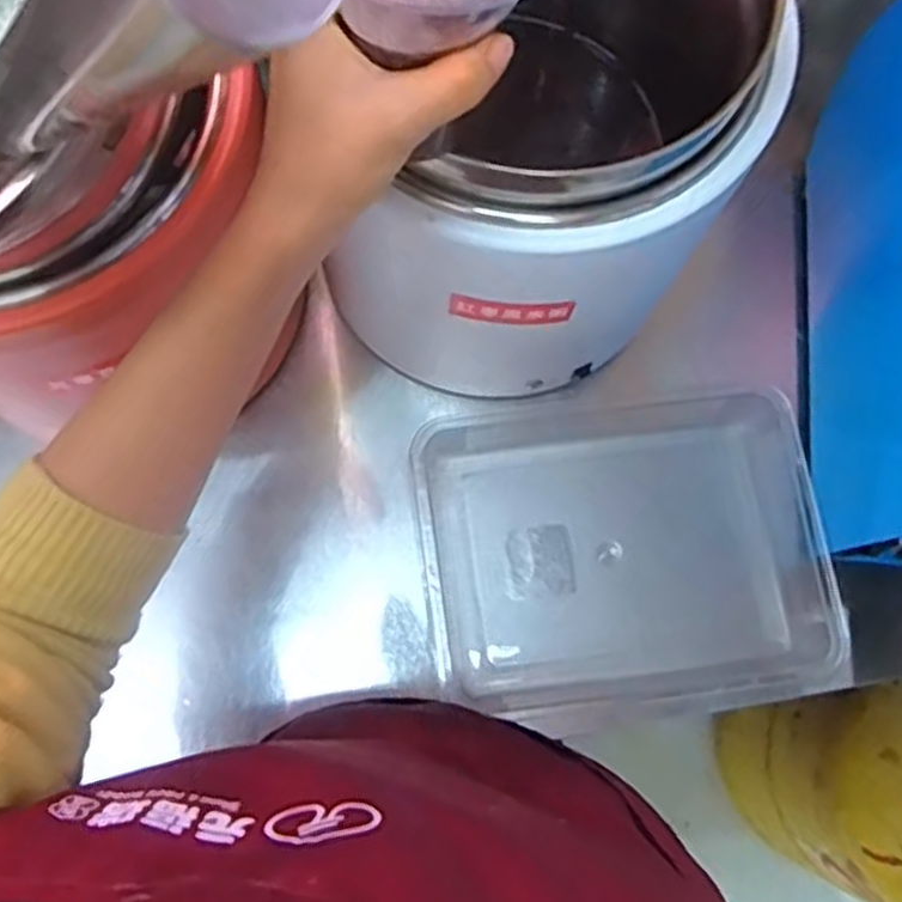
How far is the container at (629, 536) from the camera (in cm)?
61.4
